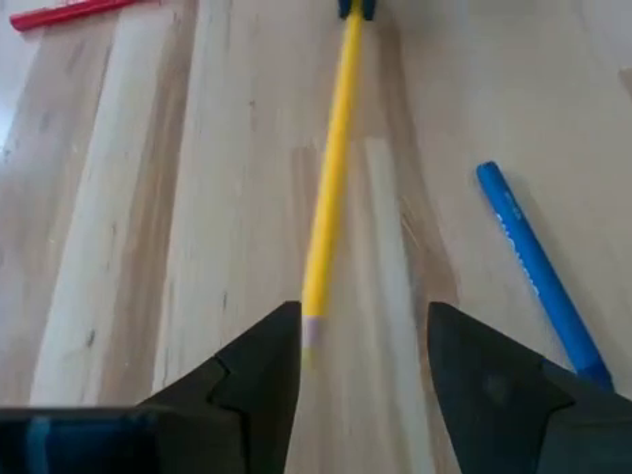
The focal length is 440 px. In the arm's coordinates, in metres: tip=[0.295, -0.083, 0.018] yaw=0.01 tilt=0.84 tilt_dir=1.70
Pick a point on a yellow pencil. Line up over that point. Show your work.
Yellow pencil: pixel (326, 215)
Spot straight below the gripper: (379, 360)
Offset right in the image ≈ -0.016 m
Offset up in the image ≈ 0.054 m
Image right, in the arm's axes = (cos(yaw), sin(yaw)) = (cos(0.01), sin(0.01)) = (1.000, 0.010)
Image up, in the arm's axes = (-sin(yaw), cos(yaw)) = (-0.010, 1.000)
Move = offset right * image right + offset up * image up = -0.016 * (1.000, 0.010) + 0.054 * (-0.010, 1.000) = (-0.017, 0.054) m
Target = tip + move = (0.295, -0.083) + (-0.017, 0.054) = (0.278, -0.029) m
Distance to move = sqrt((-0.017)^2 + 0.054^2) = 0.057 m
Already lined up (within 0.02 m)? 0.057 >= 0.02, so no
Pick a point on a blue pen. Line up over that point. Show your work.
Blue pen: pixel (566, 319)
Spot straight below the gripper: (379, 360)
Offset right in the image ≈ 0.058 m
Offset up in the image ≈ 0.008 m
Image right, in the arm's axes = (cos(yaw), sin(yaw)) = (cos(0.01), sin(0.01)) = (1.000, 0.010)
Image up, in the arm's axes = (-sin(yaw), cos(yaw)) = (-0.010, 1.000)
Move = offset right * image right + offset up * image up = 0.058 * (1.000, 0.010) + 0.008 * (-0.010, 1.000) = (0.058, 0.009) m
Target = tip + move = (0.295, -0.083) + (0.058, 0.009) = (0.353, -0.074) m
Distance to move = sqrt(0.058^2 + 0.009^2) = 0.059 m
Already lined up (within 0.02 m)? 0.059 >= 0.02, so no
